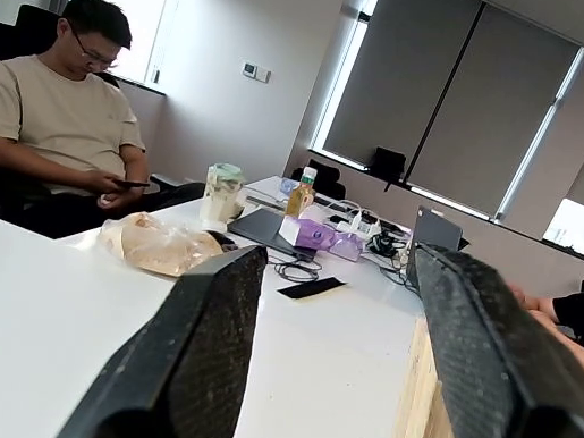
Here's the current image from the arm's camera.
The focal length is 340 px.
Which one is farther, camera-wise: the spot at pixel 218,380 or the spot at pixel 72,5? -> the spot at pixel 72,5
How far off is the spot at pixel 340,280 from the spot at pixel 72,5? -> 109.4 centimeters
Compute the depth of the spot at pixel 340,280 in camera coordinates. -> 78.7 centimeters
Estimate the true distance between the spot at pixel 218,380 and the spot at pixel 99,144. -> 133.7 centimeters
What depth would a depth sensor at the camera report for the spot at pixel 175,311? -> 6.5 centimeters
